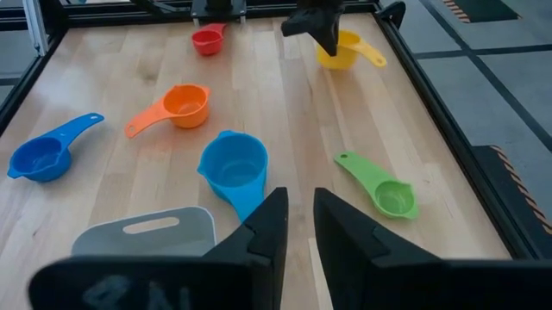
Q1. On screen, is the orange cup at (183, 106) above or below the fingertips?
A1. The orange cup at (183, 106) appears above the fingertips in the frame.

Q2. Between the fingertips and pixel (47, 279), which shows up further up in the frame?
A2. The fingertips are further up in the frame.

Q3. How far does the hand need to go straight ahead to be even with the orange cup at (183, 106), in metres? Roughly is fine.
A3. The approach-axis offset between the TCP and the orange cup at (183, 106) is 0.37 metres.

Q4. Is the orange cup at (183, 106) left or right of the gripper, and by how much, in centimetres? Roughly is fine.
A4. Lining my fingers up with the orange cup at (183, 106) takes a sideways move of 17 centimetres to the left.

